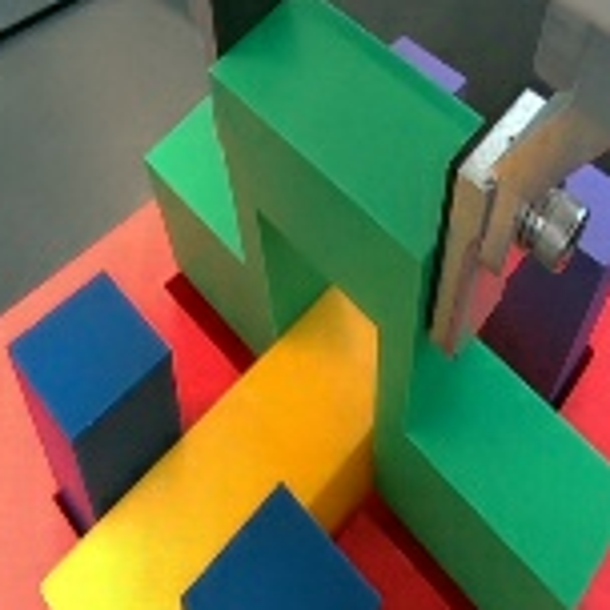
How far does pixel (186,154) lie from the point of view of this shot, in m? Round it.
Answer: About 0.20 meters
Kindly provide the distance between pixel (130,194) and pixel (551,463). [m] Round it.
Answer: About 0.26 meters
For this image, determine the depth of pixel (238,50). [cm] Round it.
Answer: About 14 centimeters
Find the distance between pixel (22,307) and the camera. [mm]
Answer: About 235 millimeters
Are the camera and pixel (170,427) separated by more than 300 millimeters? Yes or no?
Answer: No
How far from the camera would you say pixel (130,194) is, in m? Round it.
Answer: About 0.35 meters
